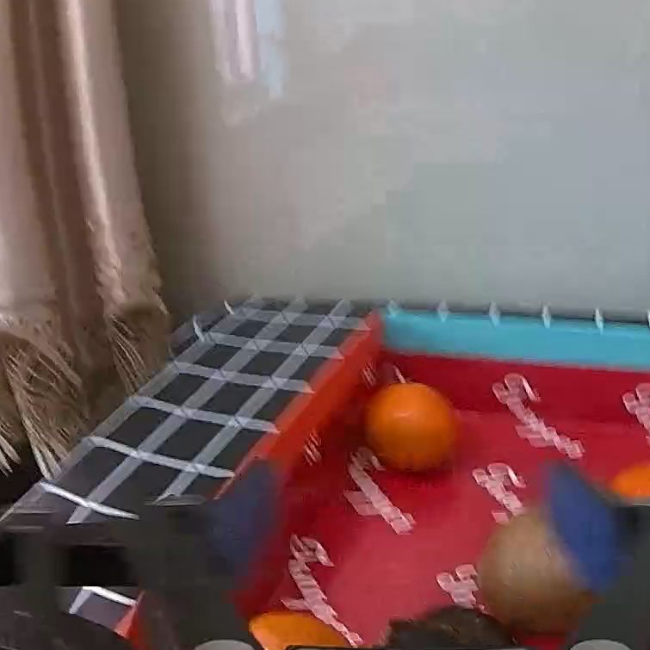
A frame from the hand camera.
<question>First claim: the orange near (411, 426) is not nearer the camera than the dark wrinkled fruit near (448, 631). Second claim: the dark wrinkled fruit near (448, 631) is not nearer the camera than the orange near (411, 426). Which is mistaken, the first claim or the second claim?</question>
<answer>The second claim</answer>
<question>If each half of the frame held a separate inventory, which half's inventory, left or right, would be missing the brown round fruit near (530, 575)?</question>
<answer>Left</answer>
